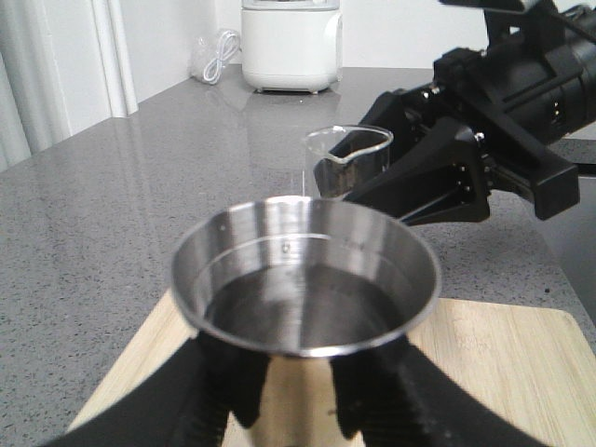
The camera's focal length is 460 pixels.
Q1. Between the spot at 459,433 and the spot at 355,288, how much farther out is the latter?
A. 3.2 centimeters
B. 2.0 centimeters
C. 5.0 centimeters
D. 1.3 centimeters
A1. C

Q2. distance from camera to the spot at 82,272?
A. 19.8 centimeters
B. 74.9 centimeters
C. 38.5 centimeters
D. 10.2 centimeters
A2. C

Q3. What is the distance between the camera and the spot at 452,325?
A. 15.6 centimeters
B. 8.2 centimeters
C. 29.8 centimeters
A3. C

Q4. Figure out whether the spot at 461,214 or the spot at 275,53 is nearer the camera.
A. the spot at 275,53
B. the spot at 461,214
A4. B

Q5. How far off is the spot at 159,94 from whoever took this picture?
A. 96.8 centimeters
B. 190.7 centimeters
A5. A

